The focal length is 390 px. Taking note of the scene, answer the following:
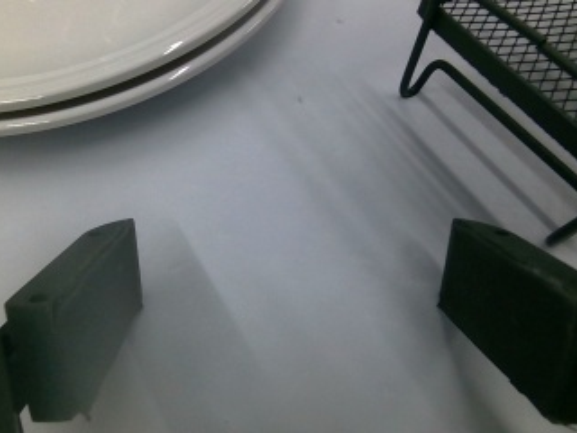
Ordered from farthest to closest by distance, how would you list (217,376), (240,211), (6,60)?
(6,60)
(240,211)
(217,376)

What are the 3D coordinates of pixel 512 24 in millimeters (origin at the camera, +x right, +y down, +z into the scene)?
(51, -44, 94)

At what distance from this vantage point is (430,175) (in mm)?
123

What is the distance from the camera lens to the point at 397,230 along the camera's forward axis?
0.114 meters

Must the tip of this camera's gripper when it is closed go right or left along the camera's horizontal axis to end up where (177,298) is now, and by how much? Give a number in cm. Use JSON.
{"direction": "left", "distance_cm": 2.8}

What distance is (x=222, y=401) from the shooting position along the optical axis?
0.296ft

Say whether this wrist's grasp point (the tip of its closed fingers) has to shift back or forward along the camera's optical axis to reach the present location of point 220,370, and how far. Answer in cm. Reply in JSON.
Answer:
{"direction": "back", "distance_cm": 1.9}

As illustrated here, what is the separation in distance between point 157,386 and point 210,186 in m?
0.057

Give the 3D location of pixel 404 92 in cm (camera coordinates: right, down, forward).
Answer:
(3.9, -4.2, 13.6)

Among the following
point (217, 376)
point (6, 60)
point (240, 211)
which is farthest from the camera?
point (6, 60)

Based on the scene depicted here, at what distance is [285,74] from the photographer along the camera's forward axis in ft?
0.462

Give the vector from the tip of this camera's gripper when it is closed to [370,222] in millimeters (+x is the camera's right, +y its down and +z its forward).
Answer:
(24, -5, 1)

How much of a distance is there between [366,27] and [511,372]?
13.0 cm

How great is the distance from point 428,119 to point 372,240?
0.050 metres

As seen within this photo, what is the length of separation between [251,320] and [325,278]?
2.2cm

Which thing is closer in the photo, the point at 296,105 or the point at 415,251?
the point at 415,251

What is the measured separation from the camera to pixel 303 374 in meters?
0.094

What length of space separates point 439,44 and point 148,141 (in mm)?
112

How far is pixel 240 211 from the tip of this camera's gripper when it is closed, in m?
0.015

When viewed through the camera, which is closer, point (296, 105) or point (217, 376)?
point (217, 376)

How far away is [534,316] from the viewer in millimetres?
67

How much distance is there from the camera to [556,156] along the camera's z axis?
0.417ft

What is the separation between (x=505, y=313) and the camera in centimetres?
7.4

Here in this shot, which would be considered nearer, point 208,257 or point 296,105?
point 208,257

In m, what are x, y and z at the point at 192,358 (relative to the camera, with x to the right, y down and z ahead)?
(-0.024, 0.035, 0.094)

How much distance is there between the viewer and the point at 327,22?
155mm
